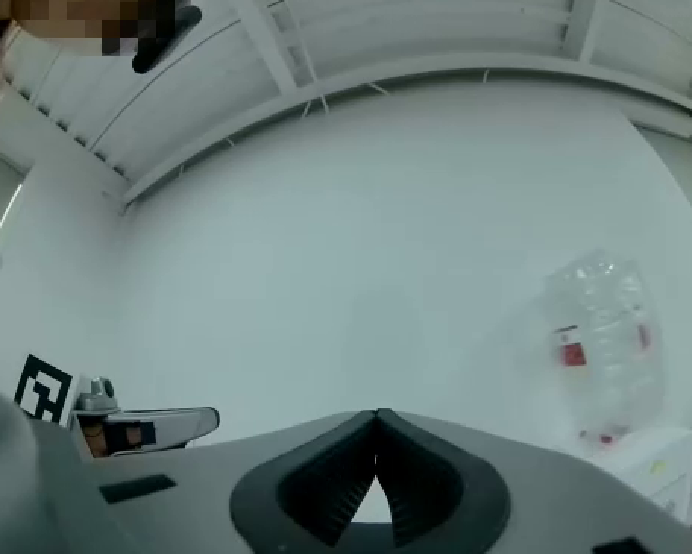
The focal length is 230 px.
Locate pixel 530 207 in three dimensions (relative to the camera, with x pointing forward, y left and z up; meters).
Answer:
(0.705, -0.691, 0.286)

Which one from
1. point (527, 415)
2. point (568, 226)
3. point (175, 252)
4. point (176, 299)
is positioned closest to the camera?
point (527, 415)

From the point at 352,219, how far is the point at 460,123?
771mm

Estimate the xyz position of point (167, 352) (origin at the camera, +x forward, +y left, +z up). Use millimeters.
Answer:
(1015, 933, -366)

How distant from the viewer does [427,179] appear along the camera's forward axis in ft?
2.930

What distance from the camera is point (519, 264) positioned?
64.5cm

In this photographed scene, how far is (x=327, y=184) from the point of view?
3.465ft

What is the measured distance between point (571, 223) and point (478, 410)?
770 millimetres

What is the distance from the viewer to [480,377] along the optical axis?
564 mm

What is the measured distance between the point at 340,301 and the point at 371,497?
654 mm

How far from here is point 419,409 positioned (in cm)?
58.9

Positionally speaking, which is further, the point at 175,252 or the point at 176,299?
the point at 175,252

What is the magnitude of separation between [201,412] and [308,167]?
1189mm

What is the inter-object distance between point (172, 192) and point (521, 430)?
99.94 inches

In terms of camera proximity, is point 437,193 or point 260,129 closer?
point 437,193

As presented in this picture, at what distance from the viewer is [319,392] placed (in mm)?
707

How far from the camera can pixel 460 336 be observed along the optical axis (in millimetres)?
630

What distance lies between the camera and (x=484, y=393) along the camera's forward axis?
1.776 feet

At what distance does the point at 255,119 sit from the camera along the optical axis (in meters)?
1.319

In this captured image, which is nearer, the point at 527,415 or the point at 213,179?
the point at 527,415

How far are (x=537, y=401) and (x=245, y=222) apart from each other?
4.637ft

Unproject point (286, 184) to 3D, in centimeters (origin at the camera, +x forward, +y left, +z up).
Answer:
(115.4, 31.2, 47.6)

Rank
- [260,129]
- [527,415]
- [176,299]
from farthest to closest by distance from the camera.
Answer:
1. [260,129]
2. [176,299]
3. [527,415]
